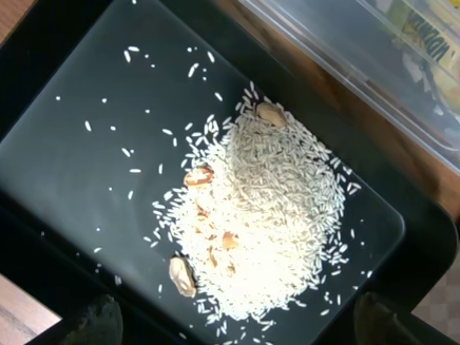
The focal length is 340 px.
* **the container at pixel (459, 79) left-right relation to gripper:** Right.
* **viewer distance to the container at pixel (459, 79):** 6.8 inches.
